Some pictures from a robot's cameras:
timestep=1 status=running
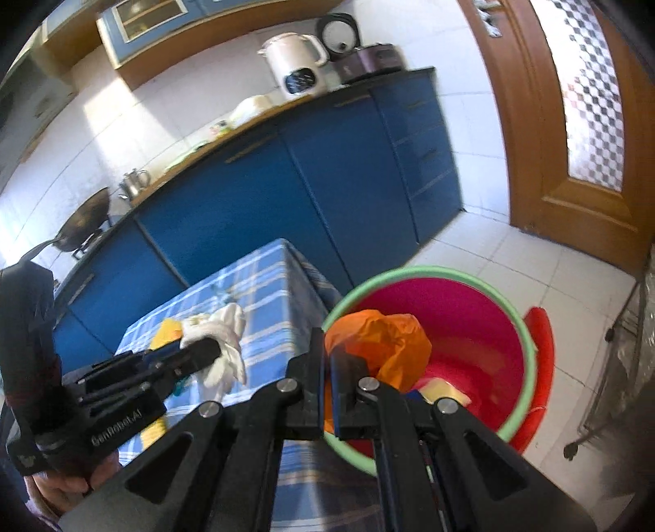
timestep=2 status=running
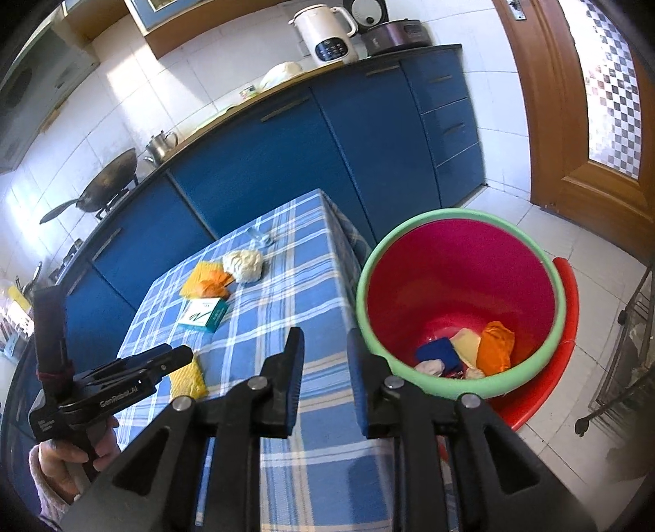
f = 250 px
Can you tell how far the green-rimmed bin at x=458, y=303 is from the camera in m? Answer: 0.403
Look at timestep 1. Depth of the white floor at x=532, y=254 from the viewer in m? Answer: 0.807
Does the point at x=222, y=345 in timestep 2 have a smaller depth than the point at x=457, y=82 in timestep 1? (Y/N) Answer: Y
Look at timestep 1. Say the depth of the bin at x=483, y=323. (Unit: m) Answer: 0.271
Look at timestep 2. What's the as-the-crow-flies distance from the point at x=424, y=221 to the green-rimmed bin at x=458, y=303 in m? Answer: 0.182
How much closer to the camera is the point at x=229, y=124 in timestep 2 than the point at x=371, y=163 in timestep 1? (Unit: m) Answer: 0.266
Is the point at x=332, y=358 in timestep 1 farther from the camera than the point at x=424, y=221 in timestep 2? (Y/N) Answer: N
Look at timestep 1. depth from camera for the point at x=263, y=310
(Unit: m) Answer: 0.356
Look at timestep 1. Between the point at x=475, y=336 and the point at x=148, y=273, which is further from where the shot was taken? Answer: point at x=148, y=273
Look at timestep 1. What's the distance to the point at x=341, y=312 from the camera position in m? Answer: 0.304
